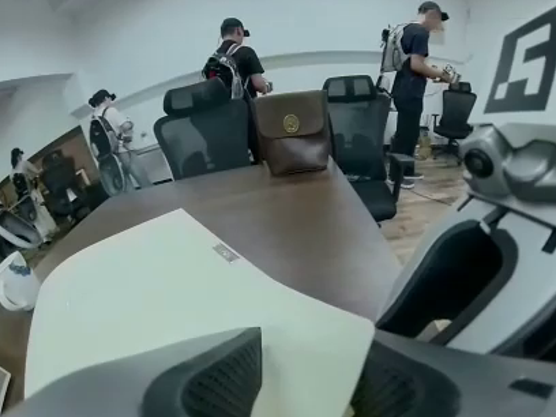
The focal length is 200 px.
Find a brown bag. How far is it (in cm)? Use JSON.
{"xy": [290, 156], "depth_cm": 46.9}
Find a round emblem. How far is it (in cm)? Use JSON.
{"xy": [290, 124], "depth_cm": 43.7}
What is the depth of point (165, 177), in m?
2.69
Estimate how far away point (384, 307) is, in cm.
12.4
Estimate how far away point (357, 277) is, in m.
0.22
